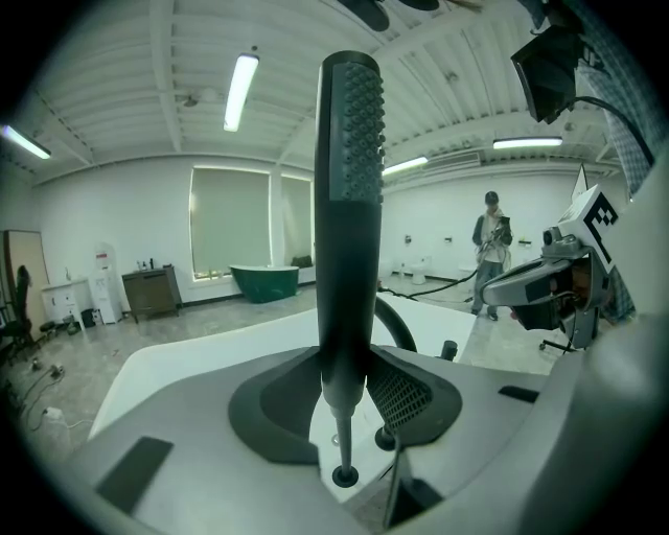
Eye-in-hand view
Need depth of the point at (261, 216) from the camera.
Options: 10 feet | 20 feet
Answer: 10 feet
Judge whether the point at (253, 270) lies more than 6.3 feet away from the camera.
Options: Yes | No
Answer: Yes
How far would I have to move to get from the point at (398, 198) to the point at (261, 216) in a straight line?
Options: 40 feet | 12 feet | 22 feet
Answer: 12 feet
